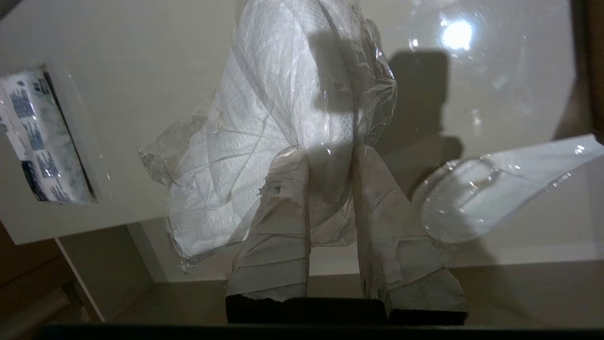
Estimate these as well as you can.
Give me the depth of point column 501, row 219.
Approx. 17.1in.
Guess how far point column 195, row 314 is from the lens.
Approx. 25.5in.
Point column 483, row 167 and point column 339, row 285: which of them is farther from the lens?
Point column 339, row 285.
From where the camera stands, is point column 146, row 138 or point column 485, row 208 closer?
Point column 485, row 208.
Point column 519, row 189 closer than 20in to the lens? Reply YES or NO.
YES.
